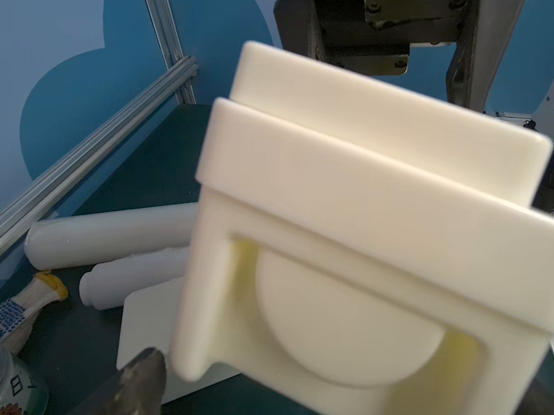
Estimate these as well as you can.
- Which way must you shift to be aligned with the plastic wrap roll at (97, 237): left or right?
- The plastic wrap roll at (97, 237)? left.
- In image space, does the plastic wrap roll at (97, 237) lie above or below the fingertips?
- In the picture, the plastic wrap roll at (97, 237) is above the fingertips.
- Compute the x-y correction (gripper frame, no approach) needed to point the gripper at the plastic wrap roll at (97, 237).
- Move the gripper 0.29m to the left and 0.17m down.
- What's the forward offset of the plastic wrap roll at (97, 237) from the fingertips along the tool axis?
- Roughly 0.27m.
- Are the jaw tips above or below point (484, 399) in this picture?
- The jaw tips appear above point (484, 399) in the picture.
